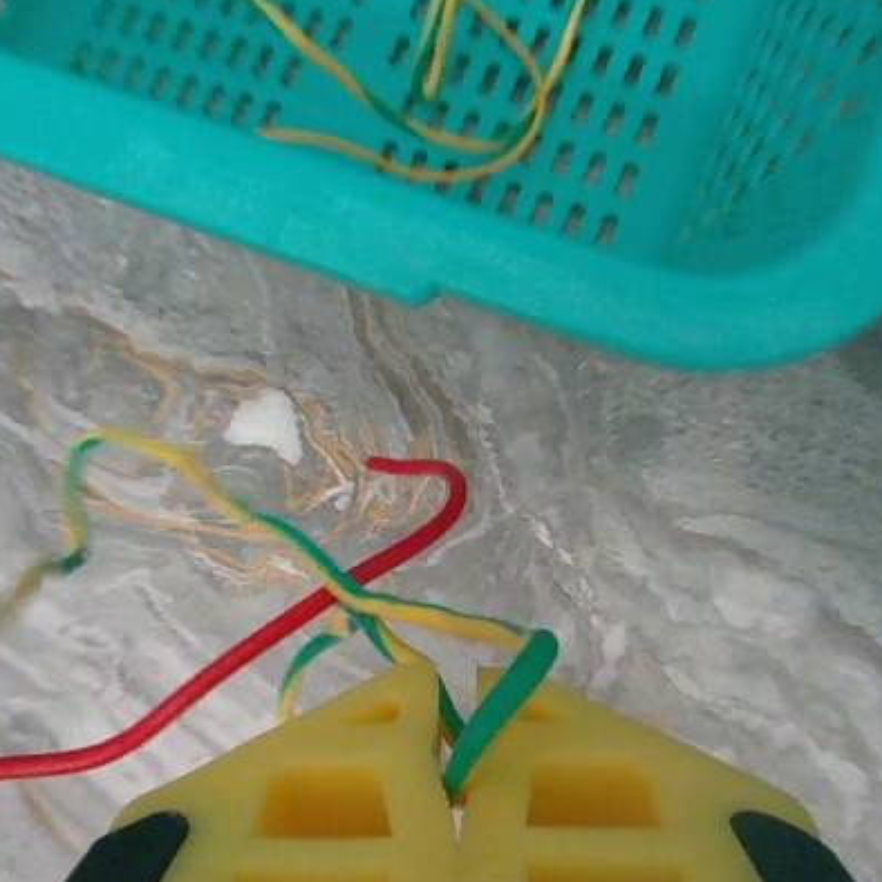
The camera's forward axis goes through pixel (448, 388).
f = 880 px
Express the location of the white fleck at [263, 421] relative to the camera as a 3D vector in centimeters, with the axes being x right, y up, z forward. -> (-4.9, -0.9, 23.2)
